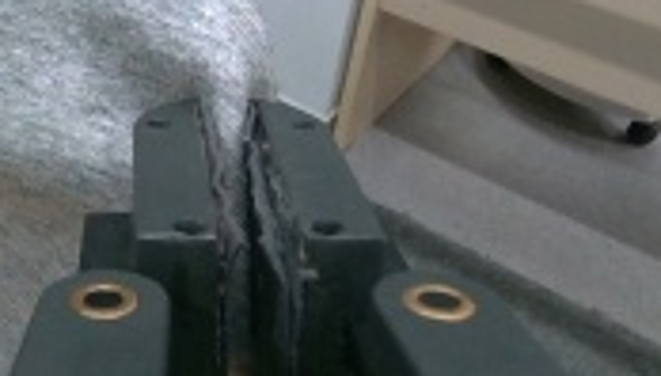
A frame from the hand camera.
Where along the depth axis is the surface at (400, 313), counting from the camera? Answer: 7.1 centimeters
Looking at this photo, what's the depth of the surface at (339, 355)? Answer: 8.2 centimeters
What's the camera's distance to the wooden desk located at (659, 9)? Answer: 123.2 centimeters
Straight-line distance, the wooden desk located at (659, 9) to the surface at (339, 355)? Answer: 126.0 centimeters
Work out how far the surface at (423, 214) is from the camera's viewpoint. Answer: 153.3 centimeters
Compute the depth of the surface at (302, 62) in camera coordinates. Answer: 152.9 centimeters
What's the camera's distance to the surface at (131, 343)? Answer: 6.4 centimeters
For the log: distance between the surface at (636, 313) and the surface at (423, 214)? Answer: 35.5 centimeters
